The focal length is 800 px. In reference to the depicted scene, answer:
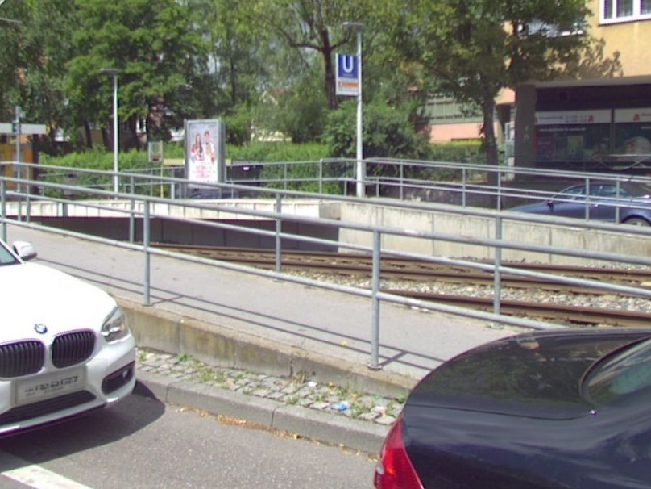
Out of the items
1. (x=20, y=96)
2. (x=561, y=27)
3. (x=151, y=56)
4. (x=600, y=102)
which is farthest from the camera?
(x=151, y=56)

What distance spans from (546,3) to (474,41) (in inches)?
98.1

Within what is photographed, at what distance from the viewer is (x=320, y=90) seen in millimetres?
43810

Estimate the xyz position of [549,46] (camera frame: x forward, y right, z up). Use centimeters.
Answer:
(2462, 682, 589)

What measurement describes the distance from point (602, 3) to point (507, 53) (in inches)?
161

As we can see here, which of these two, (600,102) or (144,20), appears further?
(144,20)

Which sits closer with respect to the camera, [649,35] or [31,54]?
[649,35]

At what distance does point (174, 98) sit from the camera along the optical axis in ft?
164

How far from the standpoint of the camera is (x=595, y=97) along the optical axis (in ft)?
98.9

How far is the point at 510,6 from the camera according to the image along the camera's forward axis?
76.9 feet

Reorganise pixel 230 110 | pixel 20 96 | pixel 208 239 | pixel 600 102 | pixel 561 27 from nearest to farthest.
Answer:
1. pixel 208 239
2. pixel 561 27
3. pixel 600 102
4. pixel 20 96
5. pixel 230 110

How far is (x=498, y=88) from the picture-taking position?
85.4ft

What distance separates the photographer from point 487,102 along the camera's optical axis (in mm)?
26240

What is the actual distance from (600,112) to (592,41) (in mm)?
4282

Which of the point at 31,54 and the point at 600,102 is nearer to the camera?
the point at 600,102

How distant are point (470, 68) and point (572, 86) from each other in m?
7.25

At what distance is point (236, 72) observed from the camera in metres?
64.7

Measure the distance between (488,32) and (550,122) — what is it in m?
9.50

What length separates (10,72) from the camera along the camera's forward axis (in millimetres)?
50852

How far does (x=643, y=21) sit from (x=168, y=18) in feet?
103

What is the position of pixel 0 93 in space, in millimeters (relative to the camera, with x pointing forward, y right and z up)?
(52975, -22163, 9985)

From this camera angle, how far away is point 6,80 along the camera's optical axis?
53657mm

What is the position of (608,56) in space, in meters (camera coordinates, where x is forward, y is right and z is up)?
(26.07, 9.07, 5.88)
